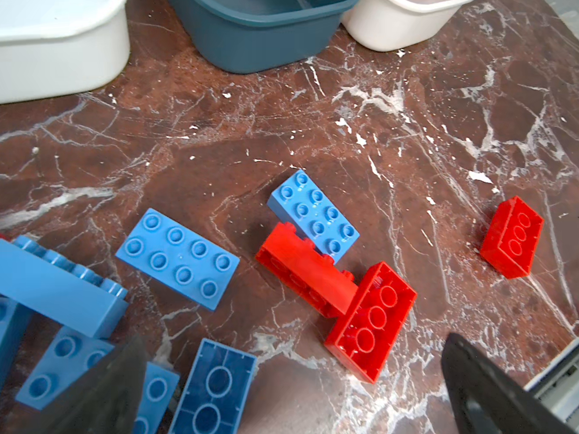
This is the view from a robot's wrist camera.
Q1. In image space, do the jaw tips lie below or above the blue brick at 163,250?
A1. below

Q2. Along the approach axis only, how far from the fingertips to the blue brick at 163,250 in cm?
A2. 8.0

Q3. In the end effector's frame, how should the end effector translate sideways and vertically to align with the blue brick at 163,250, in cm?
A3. left 7.5 / down 2.4

